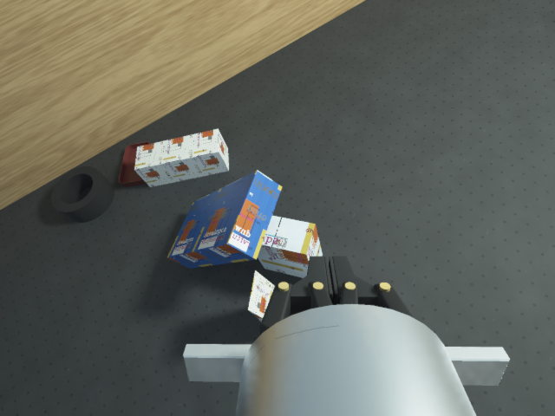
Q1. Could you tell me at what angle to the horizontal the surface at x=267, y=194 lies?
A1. 49 degrees

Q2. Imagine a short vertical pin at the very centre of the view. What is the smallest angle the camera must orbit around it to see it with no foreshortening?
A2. 58 degrees

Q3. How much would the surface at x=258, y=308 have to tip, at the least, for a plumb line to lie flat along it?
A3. 12 degrees

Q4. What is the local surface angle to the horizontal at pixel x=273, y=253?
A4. 90 degrees

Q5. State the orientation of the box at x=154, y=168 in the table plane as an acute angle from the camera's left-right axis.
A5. 6 degrees

